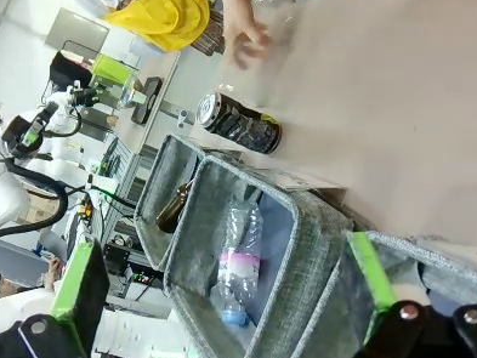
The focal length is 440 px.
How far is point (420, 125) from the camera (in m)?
0.42
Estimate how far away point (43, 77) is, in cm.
529.4
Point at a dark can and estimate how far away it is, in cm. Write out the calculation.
Pixel: (222, 117)
Edges: (199, 104), (278, 142)
Apparent size = sqrt((278 - 199)^2 + (142 - 104)^2) = 88 px
Physical size ≈ 13.6 cm
Depth = focal length * physical size / apparent size = 440 * 13.6 / 88 = 68.0 cm
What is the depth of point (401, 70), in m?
0.48
